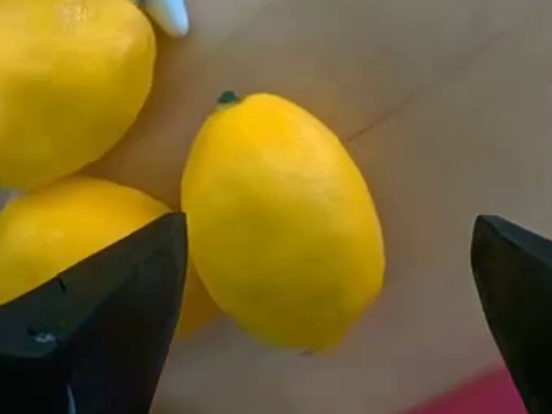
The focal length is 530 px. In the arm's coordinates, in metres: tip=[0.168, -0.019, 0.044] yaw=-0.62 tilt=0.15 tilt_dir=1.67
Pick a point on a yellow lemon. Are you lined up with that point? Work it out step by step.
Yellow lemon: pixel (67, 220)
Spot straight below the gripper: (314, 216)
Gap right in the image ≈ -0.067 m
Gap up in the image ≈ -0.008 m
Image right, in the arm's axes = (cos(yaw), sin(yaw)) = (cos(-0.62), sin(-0.62)) = (0.814, -0.581)
Image up, in the arm's axes = (-sin(yaw), cos(yaw)) = (0.581, 0.814)
Move = gap right × image right + gap up × image up = -0.067 × (0.814, -0.581) + (-0.008) × (0.581, 0.814) = (-0.059, 0.032) m
Goal = tip + move = (0.168, -0.019) + (-0.059, 0.032) = (0.109, 0.013) m
Length of the move = √((-0.059)² + 0.032²) = 0.067 m
Lined up (within 0.02 m)? 0.067 ≥ 0.02, so no
